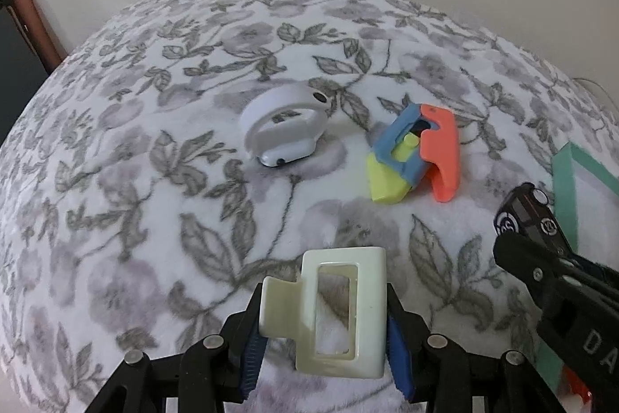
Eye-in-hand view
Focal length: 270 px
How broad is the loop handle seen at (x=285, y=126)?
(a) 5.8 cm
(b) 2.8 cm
a
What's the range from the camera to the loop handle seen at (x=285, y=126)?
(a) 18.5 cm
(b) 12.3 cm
a
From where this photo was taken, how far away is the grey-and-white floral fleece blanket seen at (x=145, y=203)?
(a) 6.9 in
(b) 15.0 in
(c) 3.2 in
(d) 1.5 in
a
